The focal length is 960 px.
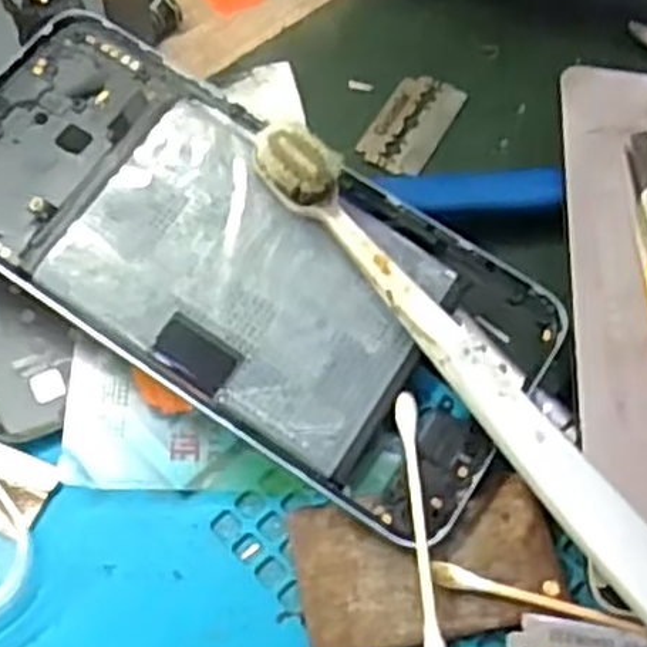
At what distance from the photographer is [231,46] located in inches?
12.95

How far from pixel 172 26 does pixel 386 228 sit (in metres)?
0.121

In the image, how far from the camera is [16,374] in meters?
0.251

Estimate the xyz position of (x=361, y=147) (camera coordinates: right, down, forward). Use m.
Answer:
(0.012, -0.055, 0.301)

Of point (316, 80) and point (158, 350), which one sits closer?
point (158, 350)

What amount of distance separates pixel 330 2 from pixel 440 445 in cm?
17.6

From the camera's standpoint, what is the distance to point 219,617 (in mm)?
226

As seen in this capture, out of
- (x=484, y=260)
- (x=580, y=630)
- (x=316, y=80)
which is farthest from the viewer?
(x=316, y=80)

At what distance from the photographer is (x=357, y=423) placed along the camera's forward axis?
0.794 ft

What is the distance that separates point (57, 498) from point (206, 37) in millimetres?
173

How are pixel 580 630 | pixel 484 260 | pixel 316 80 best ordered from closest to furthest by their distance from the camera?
pixel 580 630 < pixel 484 260 < pixel 316 80

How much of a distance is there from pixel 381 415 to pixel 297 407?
0.070 feet

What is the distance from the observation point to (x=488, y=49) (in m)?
0.324

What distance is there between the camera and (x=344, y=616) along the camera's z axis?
22.3cm

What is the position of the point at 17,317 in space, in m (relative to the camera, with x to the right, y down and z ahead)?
(-0.083, -0.002, 0.259)

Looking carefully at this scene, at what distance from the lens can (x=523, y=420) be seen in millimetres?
228

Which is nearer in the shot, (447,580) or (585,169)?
(447,580)

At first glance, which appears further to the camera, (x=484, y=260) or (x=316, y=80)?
(x=316, y=80)

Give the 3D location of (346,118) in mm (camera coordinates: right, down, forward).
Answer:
(7, -66, 307)

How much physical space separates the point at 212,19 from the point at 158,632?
0.211 metres

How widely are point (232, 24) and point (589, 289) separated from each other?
0.161m

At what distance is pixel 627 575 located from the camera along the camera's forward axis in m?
0.217

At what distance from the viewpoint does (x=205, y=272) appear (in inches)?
9.79
